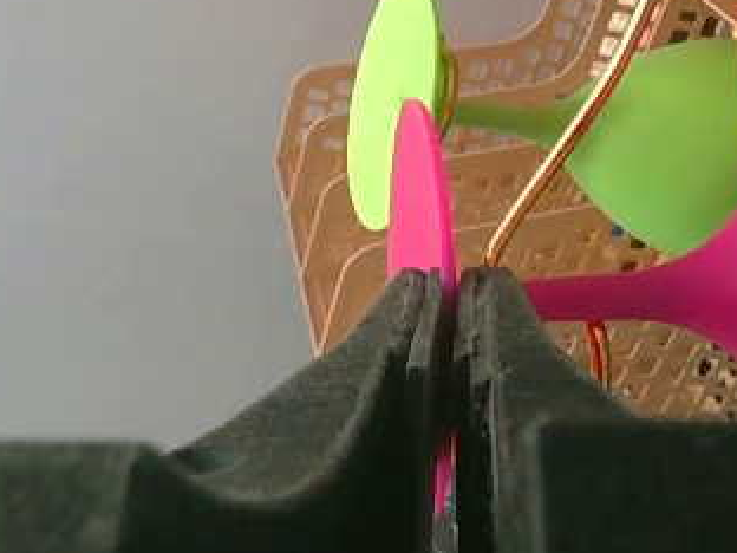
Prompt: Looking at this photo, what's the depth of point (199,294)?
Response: approximately 958 millimetres

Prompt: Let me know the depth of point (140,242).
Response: approximately 903 millimetres

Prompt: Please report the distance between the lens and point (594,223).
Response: approximately 552 millimetres

